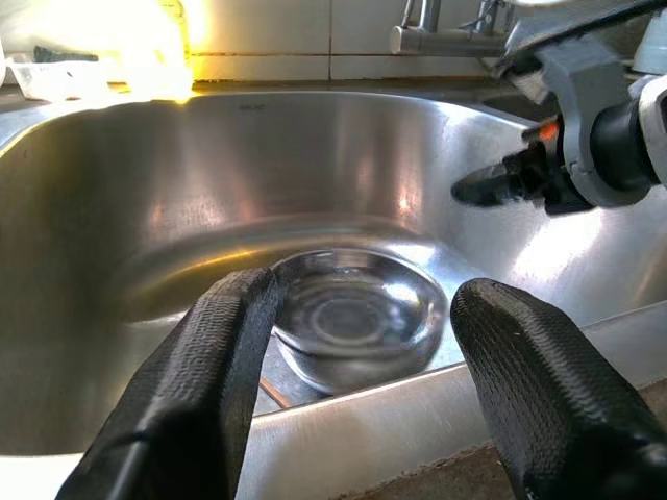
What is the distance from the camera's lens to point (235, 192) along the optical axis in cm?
53.5

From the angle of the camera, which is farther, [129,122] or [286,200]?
[286,200]

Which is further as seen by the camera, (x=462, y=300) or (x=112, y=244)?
(x=112, y=244)

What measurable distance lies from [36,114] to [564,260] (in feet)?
1.60

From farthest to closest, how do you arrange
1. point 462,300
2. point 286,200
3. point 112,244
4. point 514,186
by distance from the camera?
point 286,200, point 112,244, point 514,186, point 462,300

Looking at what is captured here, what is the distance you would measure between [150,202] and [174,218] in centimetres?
3.5

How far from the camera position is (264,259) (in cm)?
53.8

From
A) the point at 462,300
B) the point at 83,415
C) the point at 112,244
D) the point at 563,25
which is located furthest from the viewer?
the point at 112,244

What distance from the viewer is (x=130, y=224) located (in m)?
0.46

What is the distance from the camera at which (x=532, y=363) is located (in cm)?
6.9

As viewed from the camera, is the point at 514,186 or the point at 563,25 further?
the point at 514,186

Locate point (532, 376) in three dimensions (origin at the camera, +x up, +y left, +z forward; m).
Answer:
(-0.020, -0.032, 0.068)

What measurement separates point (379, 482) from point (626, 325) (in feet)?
0.36

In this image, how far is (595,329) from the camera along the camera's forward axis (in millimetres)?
145

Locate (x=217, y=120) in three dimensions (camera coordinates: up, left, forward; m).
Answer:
(0.152, 0.135, 0.490)

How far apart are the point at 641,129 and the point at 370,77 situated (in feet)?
1.47

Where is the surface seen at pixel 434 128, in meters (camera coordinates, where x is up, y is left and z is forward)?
(0.145, -0.118, 0.501)

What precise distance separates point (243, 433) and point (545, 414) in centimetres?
5.0

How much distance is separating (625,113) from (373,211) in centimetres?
37.8

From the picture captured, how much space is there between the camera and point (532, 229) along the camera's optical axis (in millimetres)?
414

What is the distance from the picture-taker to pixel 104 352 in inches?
14.92

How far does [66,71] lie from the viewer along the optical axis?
1.359ft

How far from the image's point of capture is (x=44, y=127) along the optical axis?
349mm
